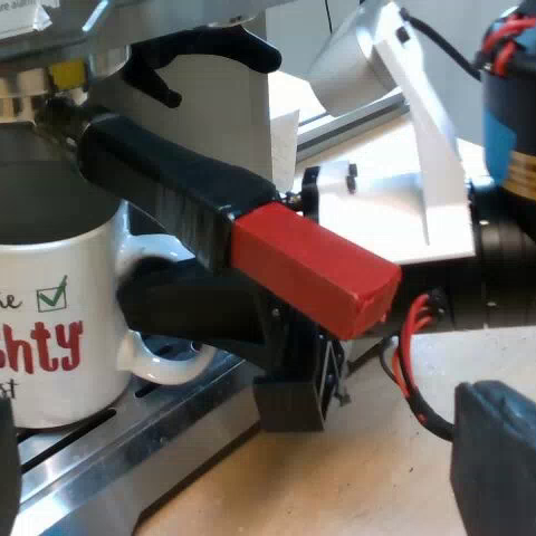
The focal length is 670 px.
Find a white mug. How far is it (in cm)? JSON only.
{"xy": [24, 302], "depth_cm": 27.0}
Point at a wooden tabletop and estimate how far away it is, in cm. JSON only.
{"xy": [359, 469], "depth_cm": 36.4}
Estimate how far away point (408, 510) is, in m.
0.344
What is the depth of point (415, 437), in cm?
38.3
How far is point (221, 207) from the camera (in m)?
0.195
